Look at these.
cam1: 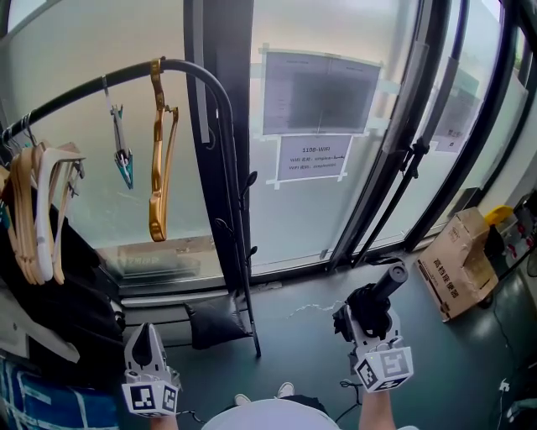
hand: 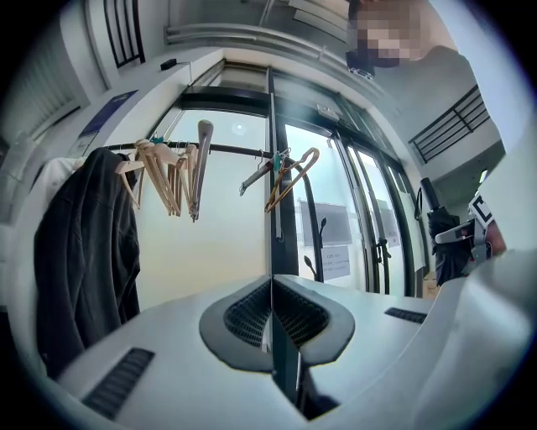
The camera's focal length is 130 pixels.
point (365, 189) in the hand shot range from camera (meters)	1.033
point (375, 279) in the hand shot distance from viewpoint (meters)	0.774
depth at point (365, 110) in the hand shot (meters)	2.371
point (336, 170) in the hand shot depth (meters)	1.041
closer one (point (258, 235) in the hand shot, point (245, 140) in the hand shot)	point (258, 235) in the hand shot
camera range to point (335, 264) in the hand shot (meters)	0.748
